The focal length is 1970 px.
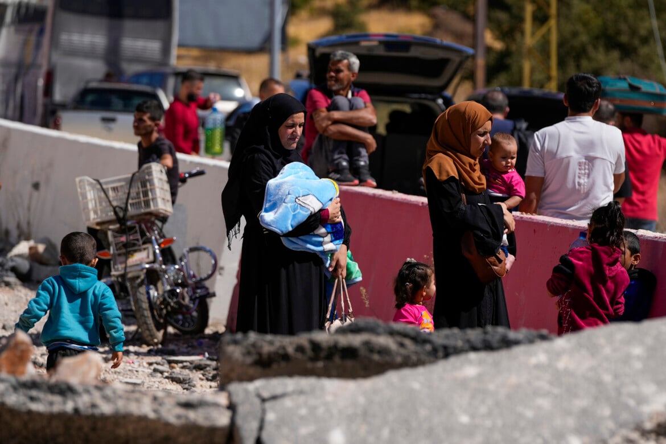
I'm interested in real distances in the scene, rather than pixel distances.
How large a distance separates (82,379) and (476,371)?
4.93ft

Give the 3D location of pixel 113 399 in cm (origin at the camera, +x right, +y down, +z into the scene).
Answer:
(-75, 60, 669)

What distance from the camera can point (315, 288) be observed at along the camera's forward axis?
10219mm

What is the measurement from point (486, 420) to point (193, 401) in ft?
3.52

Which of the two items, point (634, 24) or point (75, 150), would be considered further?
point (634, 24)

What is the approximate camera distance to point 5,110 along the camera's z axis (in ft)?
134

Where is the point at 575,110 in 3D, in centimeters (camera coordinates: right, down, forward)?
(151, -70, 1229)

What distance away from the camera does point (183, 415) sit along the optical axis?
21.7 ft

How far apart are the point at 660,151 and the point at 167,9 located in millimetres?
28443

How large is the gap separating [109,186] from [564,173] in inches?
161

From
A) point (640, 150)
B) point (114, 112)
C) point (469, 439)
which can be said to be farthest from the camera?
point (114, 112)

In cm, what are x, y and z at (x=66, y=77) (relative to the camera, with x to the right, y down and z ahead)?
(-561, -303, 4134)

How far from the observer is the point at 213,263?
16.7 metres

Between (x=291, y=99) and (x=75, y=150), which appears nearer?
(x=291, y=99)

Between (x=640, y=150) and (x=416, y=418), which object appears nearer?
(x=416, y=418)

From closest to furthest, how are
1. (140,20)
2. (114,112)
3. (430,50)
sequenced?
(430,50)
(114,112)
(140,20)

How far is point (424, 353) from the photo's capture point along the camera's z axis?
6.88m

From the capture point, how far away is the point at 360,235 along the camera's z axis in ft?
50.2

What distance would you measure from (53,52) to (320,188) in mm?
32012

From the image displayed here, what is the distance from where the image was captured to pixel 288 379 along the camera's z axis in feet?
22.0

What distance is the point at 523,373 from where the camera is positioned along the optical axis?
6.52 meters

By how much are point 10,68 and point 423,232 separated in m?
28.7

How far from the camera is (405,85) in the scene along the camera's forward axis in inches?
837
